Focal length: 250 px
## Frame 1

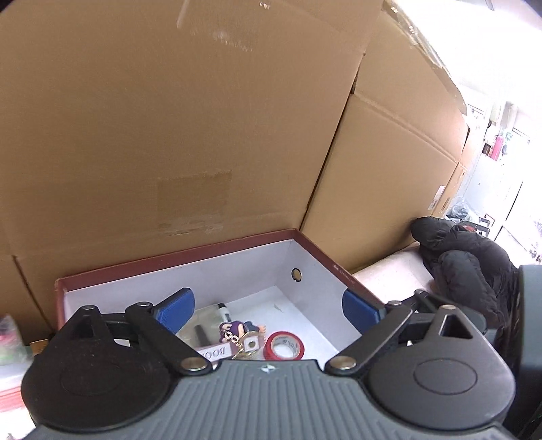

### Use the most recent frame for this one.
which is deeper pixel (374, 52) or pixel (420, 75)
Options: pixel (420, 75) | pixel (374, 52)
pixel (420, 75)

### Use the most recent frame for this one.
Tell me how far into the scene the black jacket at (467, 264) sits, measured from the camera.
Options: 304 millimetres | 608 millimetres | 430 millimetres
430 millimetres

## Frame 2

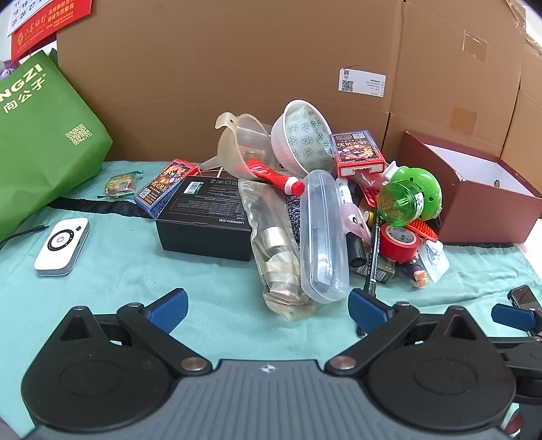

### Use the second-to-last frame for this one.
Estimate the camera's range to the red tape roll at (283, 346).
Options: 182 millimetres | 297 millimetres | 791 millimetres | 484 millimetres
297 millimetres

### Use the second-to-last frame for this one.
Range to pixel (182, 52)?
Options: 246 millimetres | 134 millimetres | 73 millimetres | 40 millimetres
134 millimetres

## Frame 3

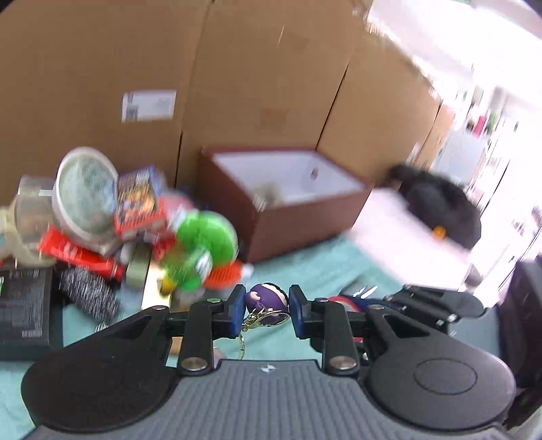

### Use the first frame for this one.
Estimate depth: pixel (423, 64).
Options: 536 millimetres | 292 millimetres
292 millimetres

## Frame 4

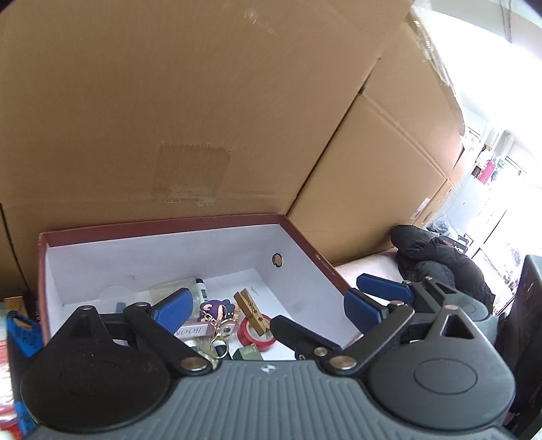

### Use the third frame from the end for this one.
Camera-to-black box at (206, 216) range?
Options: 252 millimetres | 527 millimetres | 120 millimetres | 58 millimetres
252 millimetres

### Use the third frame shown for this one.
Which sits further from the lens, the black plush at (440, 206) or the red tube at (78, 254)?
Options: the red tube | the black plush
the black plush

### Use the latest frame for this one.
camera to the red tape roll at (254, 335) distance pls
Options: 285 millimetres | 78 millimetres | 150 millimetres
285 millimetres

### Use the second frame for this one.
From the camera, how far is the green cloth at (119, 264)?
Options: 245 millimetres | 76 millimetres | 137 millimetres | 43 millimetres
245 millimetres

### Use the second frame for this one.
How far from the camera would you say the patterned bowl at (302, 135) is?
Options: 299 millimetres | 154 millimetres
299 millimetres

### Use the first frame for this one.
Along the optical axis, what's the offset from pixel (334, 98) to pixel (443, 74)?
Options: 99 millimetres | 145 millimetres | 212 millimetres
99 millimetres

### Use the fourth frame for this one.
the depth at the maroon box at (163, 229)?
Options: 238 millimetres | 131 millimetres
238 millimetres

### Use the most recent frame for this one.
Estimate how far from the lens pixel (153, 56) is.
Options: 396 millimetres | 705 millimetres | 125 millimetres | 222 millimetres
125 millimetres

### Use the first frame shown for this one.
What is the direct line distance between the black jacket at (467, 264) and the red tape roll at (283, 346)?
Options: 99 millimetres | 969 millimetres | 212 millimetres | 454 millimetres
454 millimetres

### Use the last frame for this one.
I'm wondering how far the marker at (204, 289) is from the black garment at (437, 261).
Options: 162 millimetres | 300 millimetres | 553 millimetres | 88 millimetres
553 millimetres

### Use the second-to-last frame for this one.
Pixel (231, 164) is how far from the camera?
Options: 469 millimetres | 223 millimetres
469 millimetres

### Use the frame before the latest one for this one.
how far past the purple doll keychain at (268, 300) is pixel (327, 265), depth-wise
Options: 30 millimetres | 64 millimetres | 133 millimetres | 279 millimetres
279 millimetres

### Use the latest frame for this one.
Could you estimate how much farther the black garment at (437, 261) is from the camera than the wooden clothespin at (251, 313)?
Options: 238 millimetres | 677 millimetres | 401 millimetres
238 millimetres

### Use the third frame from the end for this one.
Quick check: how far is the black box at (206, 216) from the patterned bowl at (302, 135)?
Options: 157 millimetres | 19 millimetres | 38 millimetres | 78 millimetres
157 millimetres

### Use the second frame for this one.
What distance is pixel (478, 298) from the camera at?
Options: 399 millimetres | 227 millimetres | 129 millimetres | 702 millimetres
227 millimetres

